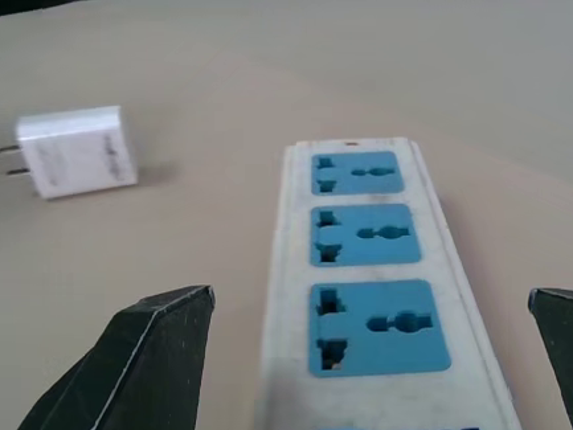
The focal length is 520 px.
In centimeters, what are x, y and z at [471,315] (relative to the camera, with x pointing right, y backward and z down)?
(4.6, -12.5, 2.5)

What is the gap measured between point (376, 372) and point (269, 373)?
0.023 meters

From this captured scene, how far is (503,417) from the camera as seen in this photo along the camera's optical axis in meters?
0.099

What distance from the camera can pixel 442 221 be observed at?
16.2cm

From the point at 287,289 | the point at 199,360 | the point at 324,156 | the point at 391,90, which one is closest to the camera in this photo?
the point at 199,360

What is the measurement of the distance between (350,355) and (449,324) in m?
0.026

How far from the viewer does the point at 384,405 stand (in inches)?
4.06

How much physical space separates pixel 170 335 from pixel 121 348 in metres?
0.011

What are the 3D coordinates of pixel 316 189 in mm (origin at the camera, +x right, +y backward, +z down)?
(11, -183, -9)

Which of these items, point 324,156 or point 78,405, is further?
point 324,156

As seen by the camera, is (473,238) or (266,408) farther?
(473,238)

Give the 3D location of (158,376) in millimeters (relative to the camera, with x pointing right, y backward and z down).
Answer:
(-18, -73, 23)

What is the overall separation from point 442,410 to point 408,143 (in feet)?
0.431

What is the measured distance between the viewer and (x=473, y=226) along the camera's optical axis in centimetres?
21.7

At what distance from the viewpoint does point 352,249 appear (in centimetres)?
15.1

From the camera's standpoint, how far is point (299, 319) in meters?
0.127

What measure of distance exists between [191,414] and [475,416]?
0.056 m

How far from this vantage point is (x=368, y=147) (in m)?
0.210

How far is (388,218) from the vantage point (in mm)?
163

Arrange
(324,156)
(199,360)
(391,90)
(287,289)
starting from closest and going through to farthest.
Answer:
1. (199,360)
2. (287,289)
3. (324,156)
4. (391,90)

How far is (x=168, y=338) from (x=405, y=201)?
112 millimetres

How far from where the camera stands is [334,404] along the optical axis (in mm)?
105
